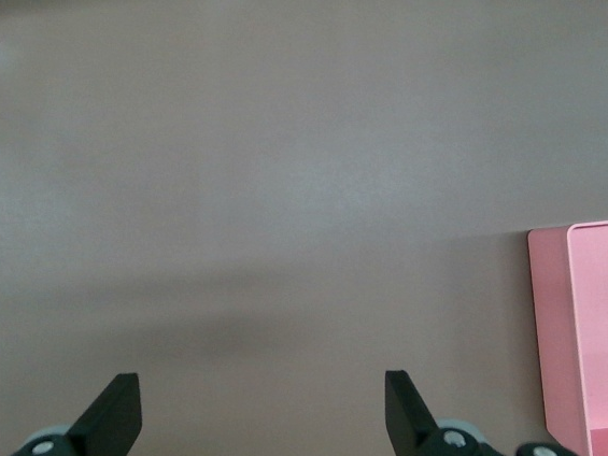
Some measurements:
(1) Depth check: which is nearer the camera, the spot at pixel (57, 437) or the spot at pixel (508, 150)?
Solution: spot at pixel (57, 437)
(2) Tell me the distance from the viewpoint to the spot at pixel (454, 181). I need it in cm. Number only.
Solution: 60.6
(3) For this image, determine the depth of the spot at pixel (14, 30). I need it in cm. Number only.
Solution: 57.7
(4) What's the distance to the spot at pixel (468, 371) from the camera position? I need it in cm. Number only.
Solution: 61.0
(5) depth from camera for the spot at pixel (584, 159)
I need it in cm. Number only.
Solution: 61.4
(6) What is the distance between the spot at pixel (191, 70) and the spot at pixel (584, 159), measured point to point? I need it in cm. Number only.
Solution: 58.6
